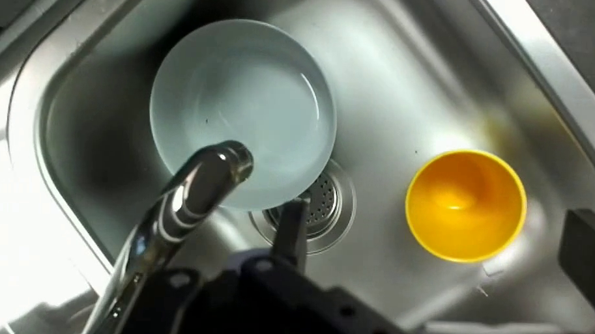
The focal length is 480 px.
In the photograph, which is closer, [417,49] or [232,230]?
[417,49]

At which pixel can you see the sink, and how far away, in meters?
(371, 79), 0.474 meters

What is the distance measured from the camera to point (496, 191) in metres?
0.423

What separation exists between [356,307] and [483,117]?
0.401 meters

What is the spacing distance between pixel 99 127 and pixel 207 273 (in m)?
0.191

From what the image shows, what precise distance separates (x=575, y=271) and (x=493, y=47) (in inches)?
10.57

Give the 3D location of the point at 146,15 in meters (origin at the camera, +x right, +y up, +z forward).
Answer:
(-0.120, 0.121, 0.397)

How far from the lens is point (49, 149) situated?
15.70 inches

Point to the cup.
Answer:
(465, 207)

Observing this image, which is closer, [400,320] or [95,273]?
[95,273]

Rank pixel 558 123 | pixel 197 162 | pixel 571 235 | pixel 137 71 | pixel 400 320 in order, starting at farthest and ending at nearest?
pixel 400 320, pixel 137 71, pixel 558 123, pixel 197 162, pixel 571 235

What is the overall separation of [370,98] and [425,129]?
6.3cm

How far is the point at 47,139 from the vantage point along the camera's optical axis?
0.397m

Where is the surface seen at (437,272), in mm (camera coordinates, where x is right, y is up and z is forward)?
(146, -110, 487)

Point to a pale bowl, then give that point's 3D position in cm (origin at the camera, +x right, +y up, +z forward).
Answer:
(247, 105), at (-5.2, 6.4, 50.6)

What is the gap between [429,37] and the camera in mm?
453

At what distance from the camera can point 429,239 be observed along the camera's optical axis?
0.409 metres

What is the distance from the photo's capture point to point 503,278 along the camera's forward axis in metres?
0.461

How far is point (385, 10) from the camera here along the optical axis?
0.461 metres

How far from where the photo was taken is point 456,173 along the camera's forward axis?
462mm
